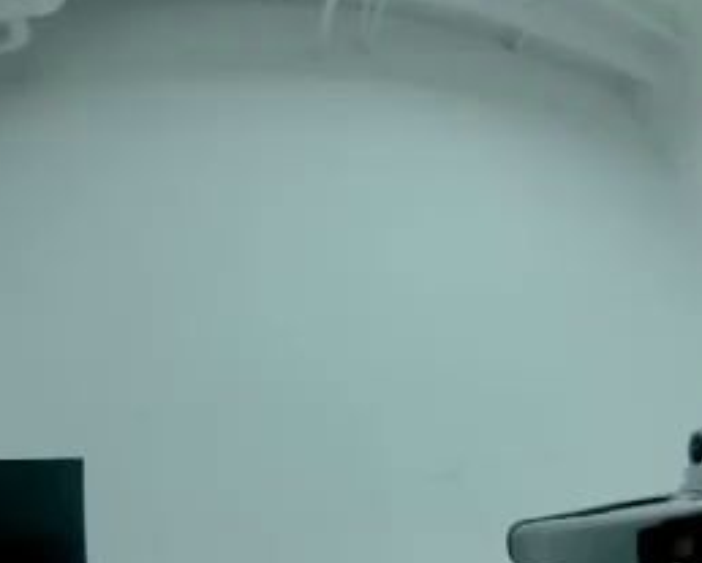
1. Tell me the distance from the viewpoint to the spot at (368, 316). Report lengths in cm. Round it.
136 cm
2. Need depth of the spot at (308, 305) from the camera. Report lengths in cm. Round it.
131 cm
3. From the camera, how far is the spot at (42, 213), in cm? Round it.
122 cm
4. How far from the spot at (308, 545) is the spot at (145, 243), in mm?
1049 mm
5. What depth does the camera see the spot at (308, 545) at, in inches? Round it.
38 in
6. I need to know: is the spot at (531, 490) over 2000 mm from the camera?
no
